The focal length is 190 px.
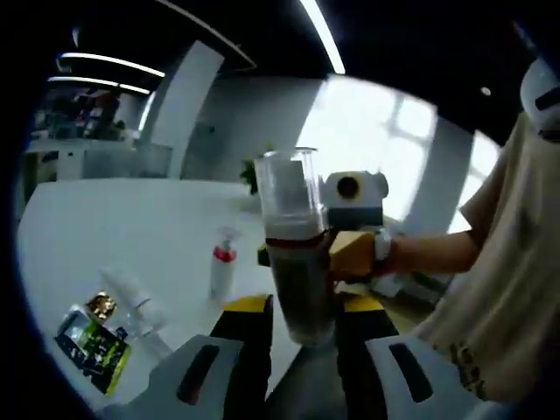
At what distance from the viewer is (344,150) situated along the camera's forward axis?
221.4 centimetres

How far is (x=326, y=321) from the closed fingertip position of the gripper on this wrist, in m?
0.04

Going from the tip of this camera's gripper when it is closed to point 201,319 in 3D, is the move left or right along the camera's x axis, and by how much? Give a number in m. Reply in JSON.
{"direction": "left", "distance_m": 0.178}

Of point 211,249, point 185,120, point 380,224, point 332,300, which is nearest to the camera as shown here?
point 332,300

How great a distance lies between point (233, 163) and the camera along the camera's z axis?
2.73 metres

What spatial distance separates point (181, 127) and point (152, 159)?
3.529 feet

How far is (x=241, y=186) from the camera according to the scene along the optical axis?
1529 millimetres

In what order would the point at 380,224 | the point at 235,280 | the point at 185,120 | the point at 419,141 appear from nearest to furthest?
the point at 380,224
the point at 235,280
the point at 419,141
the point at 185,120

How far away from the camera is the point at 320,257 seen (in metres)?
0.09

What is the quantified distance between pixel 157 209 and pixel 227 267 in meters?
0.53

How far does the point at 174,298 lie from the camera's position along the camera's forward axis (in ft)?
0.94

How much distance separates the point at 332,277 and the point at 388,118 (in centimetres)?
255.7

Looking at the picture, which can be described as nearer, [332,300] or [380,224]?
[332,300]

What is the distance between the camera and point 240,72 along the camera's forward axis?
2.52m

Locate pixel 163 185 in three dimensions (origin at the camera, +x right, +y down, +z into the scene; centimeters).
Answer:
(-78.1, -17.8, 86.3)

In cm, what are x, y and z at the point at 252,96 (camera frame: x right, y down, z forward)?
(-73.2, -193.7, 251.2)

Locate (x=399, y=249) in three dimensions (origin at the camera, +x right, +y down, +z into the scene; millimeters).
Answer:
(149, 50, 239)

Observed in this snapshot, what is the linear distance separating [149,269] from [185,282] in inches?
3.88

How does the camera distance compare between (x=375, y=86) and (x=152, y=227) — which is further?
(x=375, y=86)

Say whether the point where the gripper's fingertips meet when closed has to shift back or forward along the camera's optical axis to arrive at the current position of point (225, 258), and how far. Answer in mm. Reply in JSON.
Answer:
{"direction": "forward", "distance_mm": 178}

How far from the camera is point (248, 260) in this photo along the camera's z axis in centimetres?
54.8

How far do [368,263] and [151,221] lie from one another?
0.67 m

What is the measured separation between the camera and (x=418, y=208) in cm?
195.0

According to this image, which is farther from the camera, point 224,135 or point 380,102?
point 224,135

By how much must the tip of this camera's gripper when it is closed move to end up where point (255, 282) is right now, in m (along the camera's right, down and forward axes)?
(-0.107, 0.125, 0.336)

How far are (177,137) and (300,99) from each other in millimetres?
1910

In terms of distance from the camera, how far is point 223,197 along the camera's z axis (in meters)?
1.07
